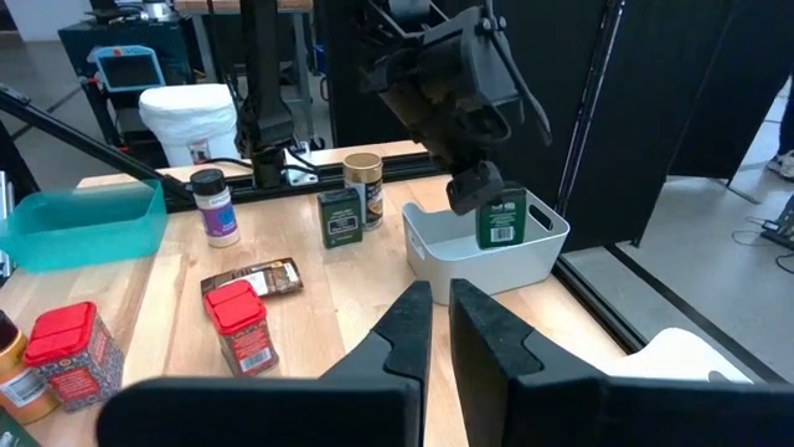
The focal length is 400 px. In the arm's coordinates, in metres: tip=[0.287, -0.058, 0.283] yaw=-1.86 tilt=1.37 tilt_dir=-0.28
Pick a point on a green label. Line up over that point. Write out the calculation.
Green label: at (499, 221)
Spot straight below the gripper: below the image
Gap right in the image ≈ 0.108 m
Gap up in the image ≈ 0.352 m
Image right, in the arm's axes = (cos(yaw), sin(yaw)) = (cos(-1.86), sin(-1.86)) = (-0.285, -0.958)
Image up, in the arm's axes = (-sin(yaw), cos(yaw)) = (0.958, -0.285)
Move = gap right × image right + gap up × image up = 0.108 × (-0.285, -0.958) + 0.352 × (0.958, -0.285) = (0.306, -0.204) m
Goal = tip + move = (0.287, -0.058) + (0.306, -0.204) = (0.593, -0.262) m
Length of the move = √(0.306² + (-0.204)²) = 0.368 m
Lined up before moving (within 0.02 m)? 0.368 ≥ 0.02, so no
